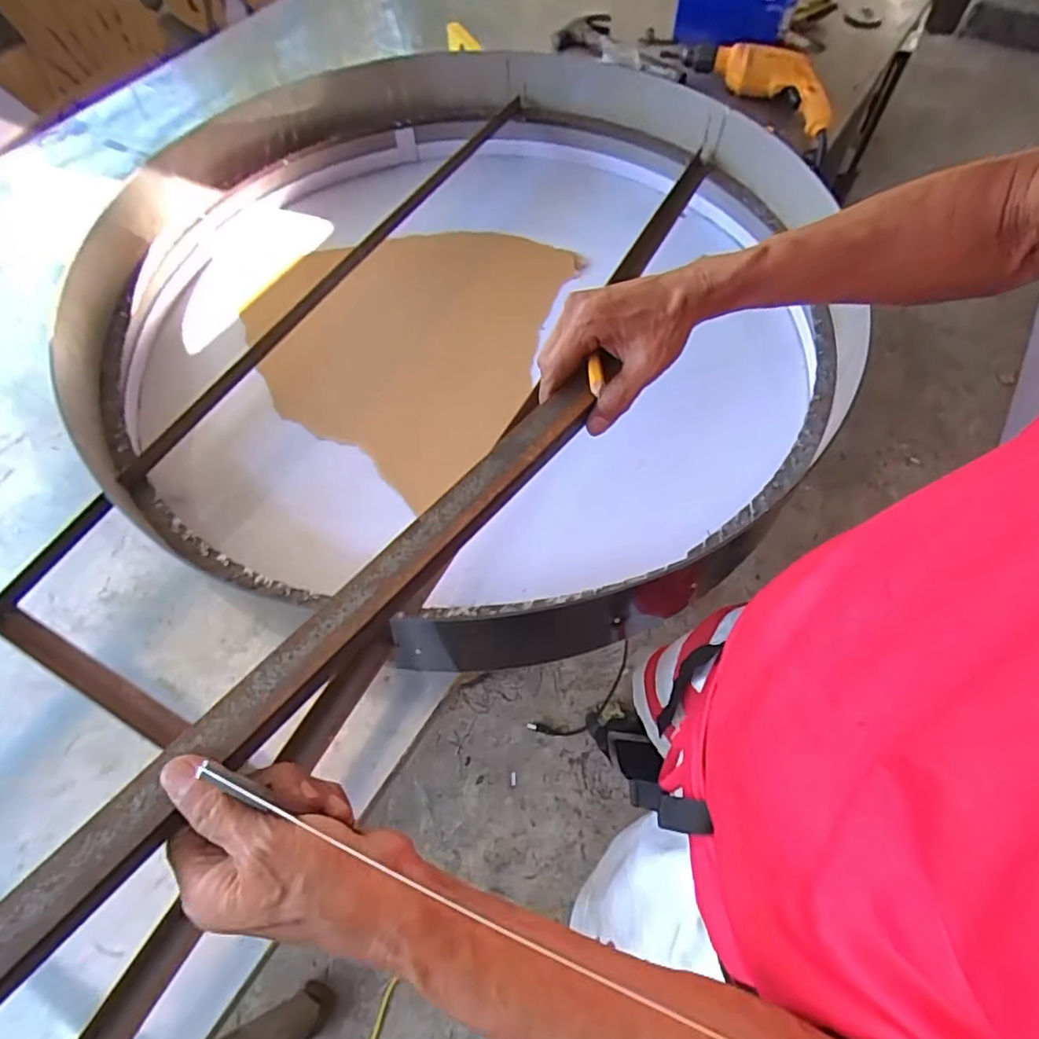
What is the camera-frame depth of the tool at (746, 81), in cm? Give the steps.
Edge pixels: (675, 45), (827, 131)
Real span across the view ≈ 32.0 cm
Span in pixels = √((827 − 675)² + (131 − 45)²) = 175 px
Focal length ≈ 600 px
Depth = focal length × real span / span in pixels = 600 × 32.0 / 175 = 109.7 cm
